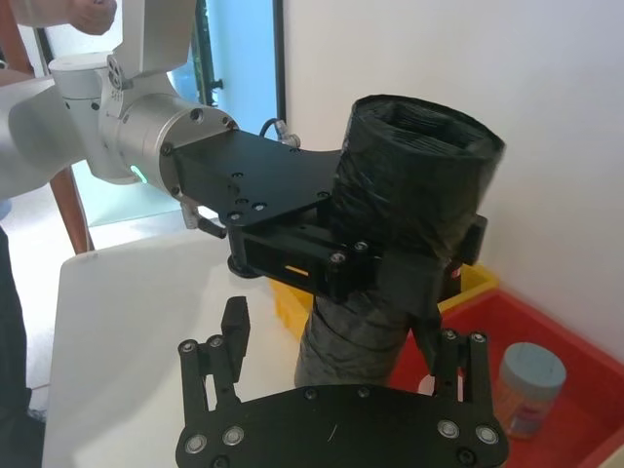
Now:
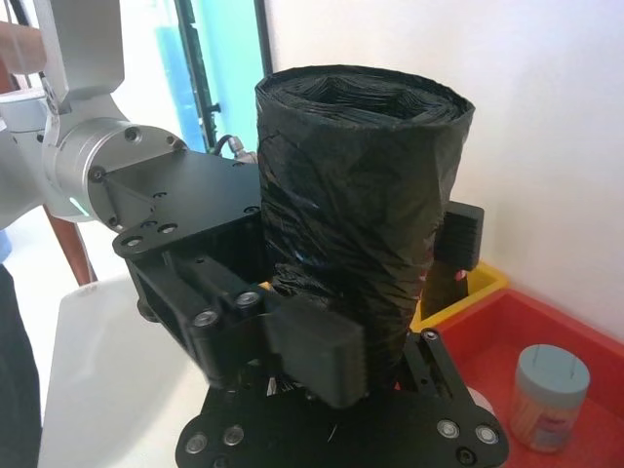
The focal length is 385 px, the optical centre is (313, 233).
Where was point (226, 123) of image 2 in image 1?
[228, 100]
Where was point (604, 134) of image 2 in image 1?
[603, 156]
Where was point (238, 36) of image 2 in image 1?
[251, 15]
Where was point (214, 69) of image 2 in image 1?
[220, 45]
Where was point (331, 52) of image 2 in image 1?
[347, 44]
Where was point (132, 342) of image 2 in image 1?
[134, 312]
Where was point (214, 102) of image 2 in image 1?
[216, 78]
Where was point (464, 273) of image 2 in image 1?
[459, 272]
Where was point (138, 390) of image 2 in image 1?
[142, 358]
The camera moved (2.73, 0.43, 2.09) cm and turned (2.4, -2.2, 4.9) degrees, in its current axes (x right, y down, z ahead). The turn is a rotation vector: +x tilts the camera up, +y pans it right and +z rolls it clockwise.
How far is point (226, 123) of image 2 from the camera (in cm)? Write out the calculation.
In image 1: (228, 100)
Lens distortion: small
Corrected for the turn = (228, 100) rotated by (-2.4, 2.2, -4.9) degrees = (234, 126)
Parallax in x = 234 - 226 = 8 px, too small to triangulate
Depth by eye ~ 140.5 cm
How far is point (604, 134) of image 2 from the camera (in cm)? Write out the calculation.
In image 1: (603, 156)
Lens distortion: small
Corrected for the turn = (603, 156) rotated by (-2.4, 2.2, -4.9) degrees = (617, 145)
Parallax in x = 617 - 604 = 13 px
Pixels from centre = 617 - 313 = 304 px
Depth = (focal length * move right - pixels from centre * move ahead) / parallax = (385 * 2.73 - 304 * 2.09) / 13 = (1051.05 - 635.36) / 13 = 415.69 / 13 = 32.0 cm
